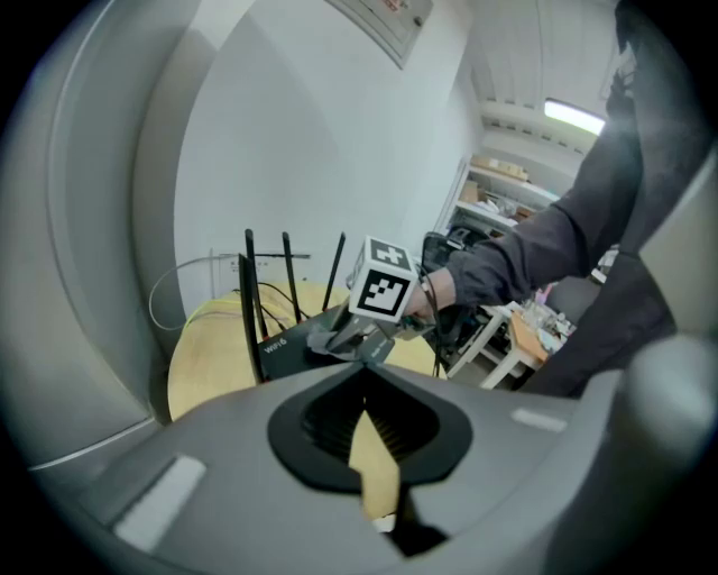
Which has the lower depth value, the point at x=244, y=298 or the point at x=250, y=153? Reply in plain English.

the point at x=244, y=298

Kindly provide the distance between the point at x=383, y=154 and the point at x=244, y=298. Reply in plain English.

Looks like 728 mm.

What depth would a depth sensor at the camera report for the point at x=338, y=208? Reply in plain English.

Estimated at 573 mm.

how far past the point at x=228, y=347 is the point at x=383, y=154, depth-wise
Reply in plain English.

About 332 mm.

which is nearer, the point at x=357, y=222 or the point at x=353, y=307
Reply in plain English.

the point at x=353, y=307

